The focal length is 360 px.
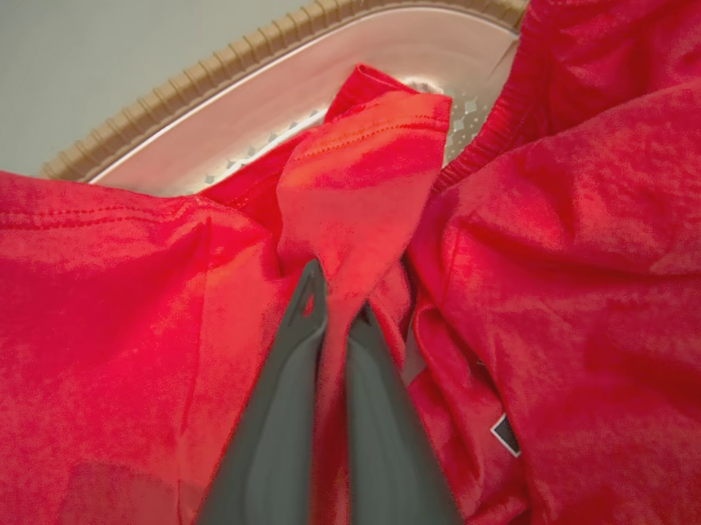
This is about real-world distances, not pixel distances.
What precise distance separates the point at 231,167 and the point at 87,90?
0.22m

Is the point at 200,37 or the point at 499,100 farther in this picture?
the point at 200,37

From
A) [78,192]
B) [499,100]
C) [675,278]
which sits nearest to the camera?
[78,192]

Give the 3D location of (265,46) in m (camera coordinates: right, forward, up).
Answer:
(-0.034, 0.138, 0.088)

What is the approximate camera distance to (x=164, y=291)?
5.62 inches

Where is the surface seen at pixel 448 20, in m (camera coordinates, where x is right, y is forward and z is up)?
(0.043, 0.155, 0.107)

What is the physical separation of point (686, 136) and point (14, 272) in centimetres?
20.8

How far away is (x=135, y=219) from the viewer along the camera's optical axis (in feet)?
0.42

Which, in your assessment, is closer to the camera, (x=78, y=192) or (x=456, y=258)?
(x=78, y=192)

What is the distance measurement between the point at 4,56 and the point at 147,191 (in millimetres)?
298

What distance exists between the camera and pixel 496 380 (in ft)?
0.49

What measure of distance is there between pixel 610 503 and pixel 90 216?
8.12 inches

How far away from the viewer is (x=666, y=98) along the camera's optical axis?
0.11 m

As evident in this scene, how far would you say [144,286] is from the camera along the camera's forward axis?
13.5 cm

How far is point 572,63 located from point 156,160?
0.16 meters

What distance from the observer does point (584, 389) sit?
144 mm

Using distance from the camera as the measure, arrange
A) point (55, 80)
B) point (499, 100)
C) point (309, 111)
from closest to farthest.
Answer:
point (499, 100) < point (309, 111) < point (55, 80)

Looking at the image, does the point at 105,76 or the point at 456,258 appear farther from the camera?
the point at 105,76

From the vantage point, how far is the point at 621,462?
132mm

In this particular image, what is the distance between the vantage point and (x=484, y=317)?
14.9cm

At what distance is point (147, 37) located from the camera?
29.2cm

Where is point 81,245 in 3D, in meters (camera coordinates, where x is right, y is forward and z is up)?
(-0.092, 0.113, 0.006)

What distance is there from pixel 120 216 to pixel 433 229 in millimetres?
122
